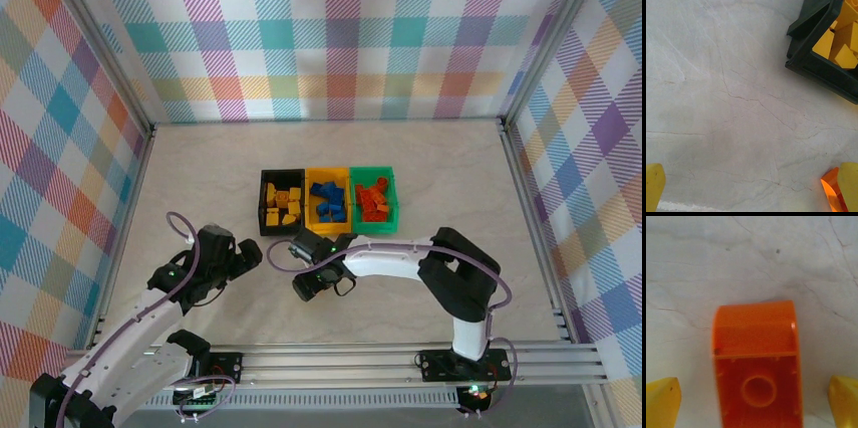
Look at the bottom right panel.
Pointing the fingers straight at the orange-red lego @ (757, 367) calls for a shift of 0.1cm to the right and 1.9cm up.
